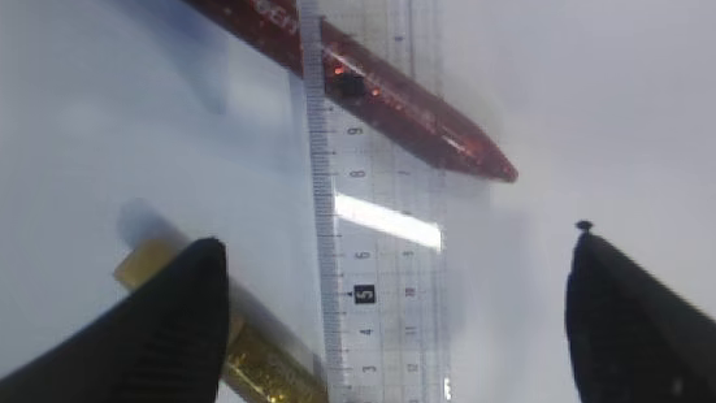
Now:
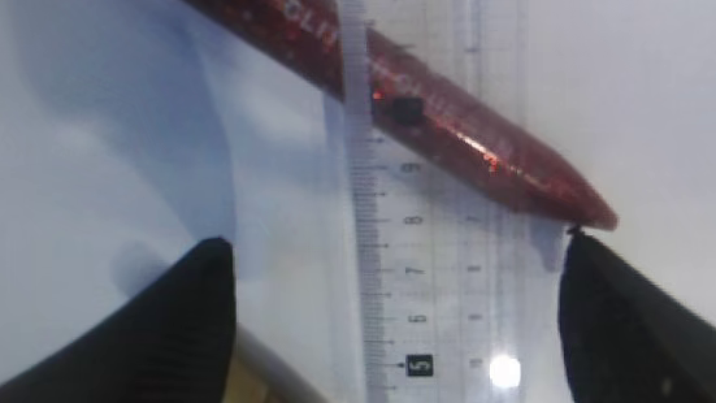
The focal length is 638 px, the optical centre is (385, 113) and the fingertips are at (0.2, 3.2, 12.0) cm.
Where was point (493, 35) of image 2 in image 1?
[416, 27]
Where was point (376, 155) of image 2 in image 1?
[327, 121]
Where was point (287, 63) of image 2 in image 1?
[259, 48]
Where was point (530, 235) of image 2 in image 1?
[449, 187]
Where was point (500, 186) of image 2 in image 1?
[426, 147]
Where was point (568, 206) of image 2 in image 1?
[479, 164]
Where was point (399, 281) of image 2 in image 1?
[347, 224]
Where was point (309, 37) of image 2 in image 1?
[276, 28]
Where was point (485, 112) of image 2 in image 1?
[412, 87]
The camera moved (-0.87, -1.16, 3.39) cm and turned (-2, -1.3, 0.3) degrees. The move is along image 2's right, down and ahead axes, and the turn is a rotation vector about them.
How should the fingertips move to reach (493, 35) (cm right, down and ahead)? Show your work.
Match in image 1: (416, 27)
Lens distortion: small
With the camera's turn undone = (416, 27) rotated by (2, 1.3, -0.3) degrees = (430, 4)
Shift in x = 430 - 493 = -63 px
Pixels from centre = 430 - 385 = 45 px
Depth = (focal length × move right - pixels from centre × move ahead) / shift = (638 × (-0.87) - 45 × 3.39) / (-63) = (-555.06 - 152.55) / (-63) = -707.61 / (-63) = 11.2 cm
Right of the camera = (x - centre x) × depth / focal length = (493 - 385) × 11.2 / 638 = 1.9 cm
Down from the camera = (y - centre y) × depth / focal length = (35 - 113) × 11.2 / 638 = -1.4 cm
Offset = (right, down, depth) - fingertips = (1.9, -1.4, 11.2) - (0.2, 3.2, 12.0) = (1.7, -4.6, -0.8) cm
Between the fingers? no
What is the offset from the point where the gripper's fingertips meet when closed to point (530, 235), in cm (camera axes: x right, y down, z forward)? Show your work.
Match in image 1: (449, 187)
Lens distortion: small
With the camera's turn undone = (449, 187) rotated by (2, 1.3, -0.3) degrees = (464, 164)
Shift in y = 164 - 235 = -71 px
Pixels from centre = 164 - 113 = 51 px
Depth = (focal length × move down - pixels from centre × move ahead) / shift = (638 × (-1.16) - 51 × 3.39) / (-71) = (-740.08 - 172.89) / (-71) = -912.97 / (-71) = 12.9 cm
Right of the camera = (x - centre x) × depth / focal length = (530 - 385) × 12.9 / 638 = 2.9 cm
Down from the camera = (y - centre y) × depth / focal length = (235 - 113) × 12.9 / 638 = 2.5 cm
Offset = (right, down, depth) - fingertips = (2.9, 2.5, 12.9) - (0.2, 3.2, 12.0) = (2.7, -0.7, 0.9) cm
Between the fingers? maybe
